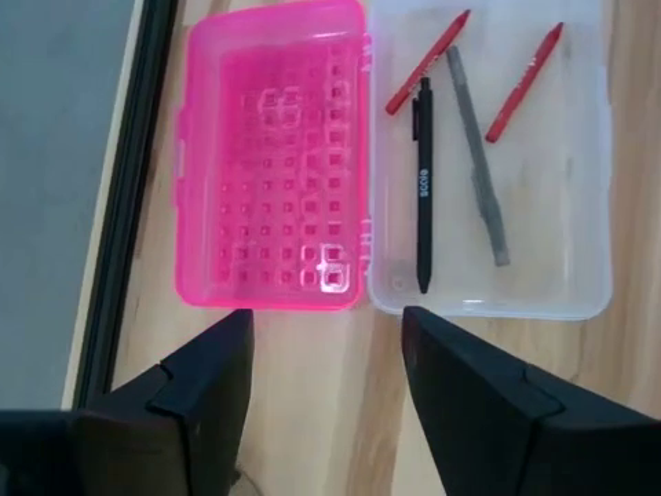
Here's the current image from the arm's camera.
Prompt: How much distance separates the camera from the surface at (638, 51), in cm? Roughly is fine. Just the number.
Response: 30

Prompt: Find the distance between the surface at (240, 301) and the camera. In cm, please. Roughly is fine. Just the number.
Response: 31

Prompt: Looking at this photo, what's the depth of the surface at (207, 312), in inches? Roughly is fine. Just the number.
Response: 13

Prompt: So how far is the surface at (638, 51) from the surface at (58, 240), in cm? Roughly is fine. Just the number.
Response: 142

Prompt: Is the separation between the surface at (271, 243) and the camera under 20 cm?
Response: No.

